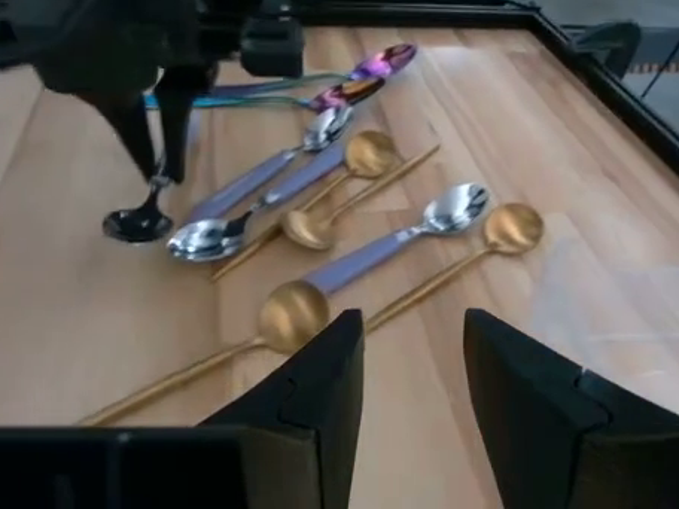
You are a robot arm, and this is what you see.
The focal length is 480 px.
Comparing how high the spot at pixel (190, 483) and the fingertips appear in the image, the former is lower.
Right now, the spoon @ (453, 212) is 22.7 centimetres from the gripper tips.
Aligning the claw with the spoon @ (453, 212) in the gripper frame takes 4.2 centimetres to the right and 3.9 centimetres down.
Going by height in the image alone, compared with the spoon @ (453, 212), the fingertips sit lower.
